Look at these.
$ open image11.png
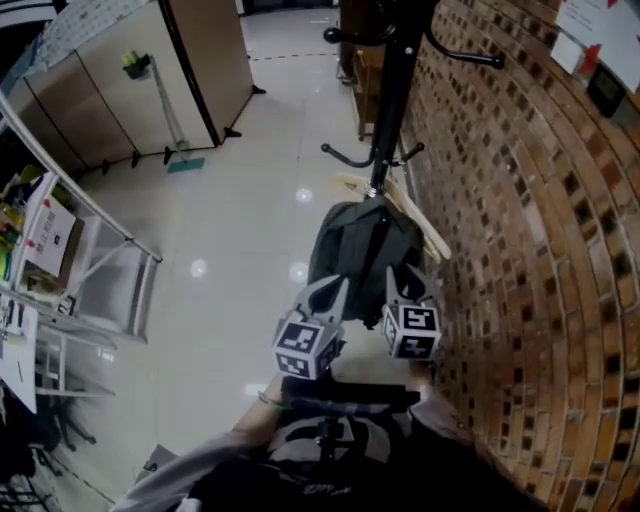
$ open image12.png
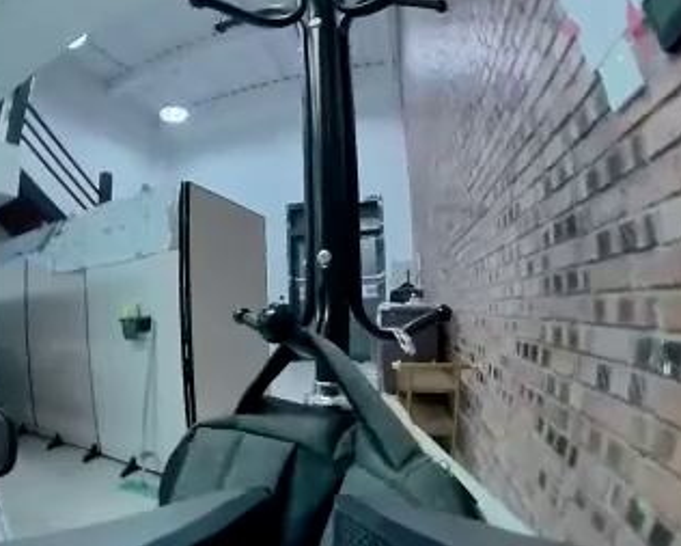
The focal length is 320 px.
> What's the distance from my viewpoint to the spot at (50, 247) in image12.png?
1.95 metres
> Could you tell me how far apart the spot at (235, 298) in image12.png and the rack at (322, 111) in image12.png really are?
1.88 metres
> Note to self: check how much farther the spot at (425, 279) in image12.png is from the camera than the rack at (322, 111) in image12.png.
3.18 metres
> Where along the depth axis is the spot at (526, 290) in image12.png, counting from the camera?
0.89 metres
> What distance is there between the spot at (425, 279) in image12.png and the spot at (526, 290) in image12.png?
2.62 metres
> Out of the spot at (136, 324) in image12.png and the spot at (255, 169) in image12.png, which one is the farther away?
the spot at (255, 169) in image12.png
